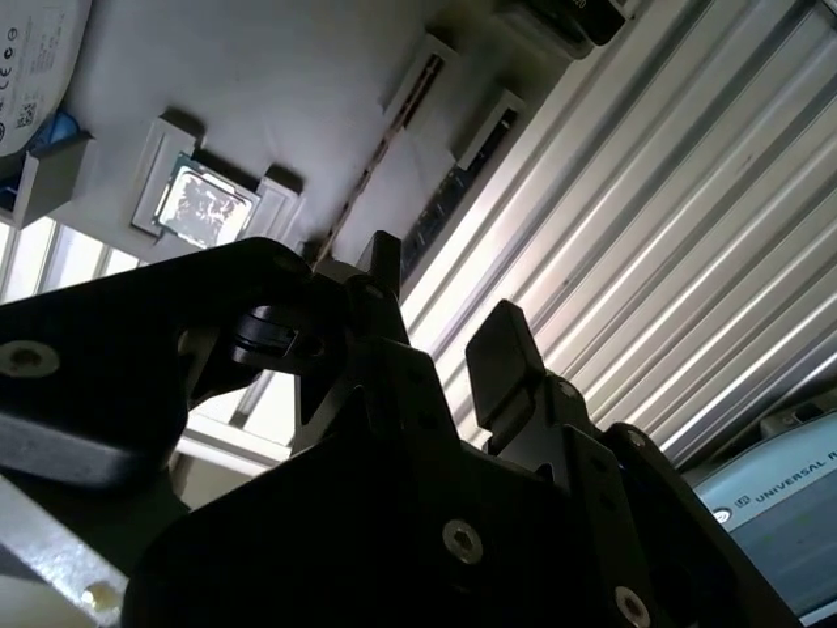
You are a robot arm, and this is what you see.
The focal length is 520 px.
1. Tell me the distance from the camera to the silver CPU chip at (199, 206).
22.5 cm
